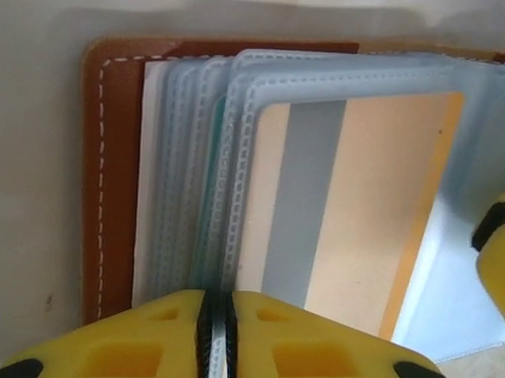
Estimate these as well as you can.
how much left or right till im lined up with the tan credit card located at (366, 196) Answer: Right 0.031 m.
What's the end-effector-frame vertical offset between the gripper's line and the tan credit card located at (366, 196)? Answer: Up 0.018 m.
